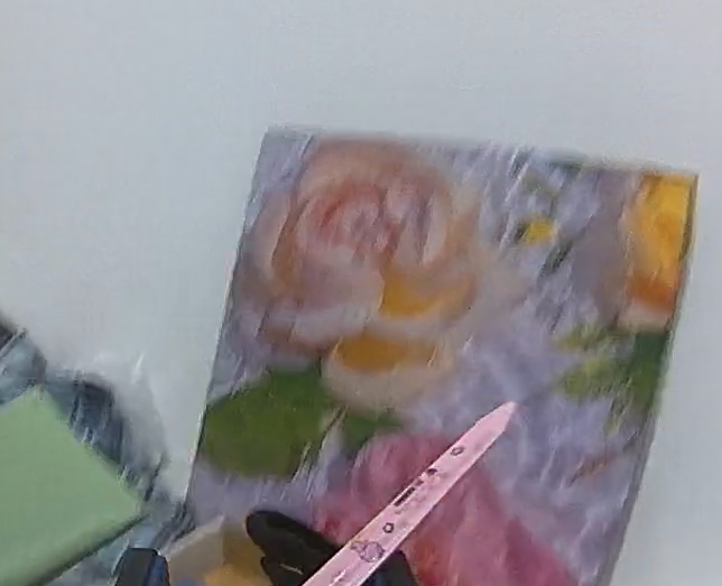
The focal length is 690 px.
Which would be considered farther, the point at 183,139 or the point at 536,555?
the point at 183,139

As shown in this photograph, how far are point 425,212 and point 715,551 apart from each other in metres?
0.294

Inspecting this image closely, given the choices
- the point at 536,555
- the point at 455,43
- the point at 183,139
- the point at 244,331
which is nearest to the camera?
the point at 536,555

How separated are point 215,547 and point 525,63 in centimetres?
36.5

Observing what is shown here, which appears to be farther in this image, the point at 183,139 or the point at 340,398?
the point at 183,139

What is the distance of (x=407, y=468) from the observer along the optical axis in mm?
411

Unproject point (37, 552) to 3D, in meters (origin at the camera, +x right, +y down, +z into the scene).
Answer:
(-0.067, 0.054, 0.125)

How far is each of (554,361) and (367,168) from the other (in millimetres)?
175

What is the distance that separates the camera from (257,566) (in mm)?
396

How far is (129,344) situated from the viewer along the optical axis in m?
0.596

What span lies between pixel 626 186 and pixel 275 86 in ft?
0.870

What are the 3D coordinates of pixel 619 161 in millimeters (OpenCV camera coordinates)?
(160, -83, 401)

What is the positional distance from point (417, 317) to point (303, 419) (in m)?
0.103

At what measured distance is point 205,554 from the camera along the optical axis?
390 millimetres

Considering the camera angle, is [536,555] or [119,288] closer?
[536,555]

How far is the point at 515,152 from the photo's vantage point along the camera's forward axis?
1.340 feet

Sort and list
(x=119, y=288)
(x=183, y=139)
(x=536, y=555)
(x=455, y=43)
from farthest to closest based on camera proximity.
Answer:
1. (x=119, y=288)
2. (x=183, y=139)
3. (x=455, y=43)
4. (x=536, y=555)

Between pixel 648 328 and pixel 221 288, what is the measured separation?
1.073 feet

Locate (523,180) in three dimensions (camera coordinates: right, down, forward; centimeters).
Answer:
(9.8, -6.8, 40.4)

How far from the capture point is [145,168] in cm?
56.7

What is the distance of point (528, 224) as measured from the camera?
0.399 m

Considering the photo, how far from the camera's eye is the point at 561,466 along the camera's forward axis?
37.0 centimetres

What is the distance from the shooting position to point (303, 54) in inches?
19.31
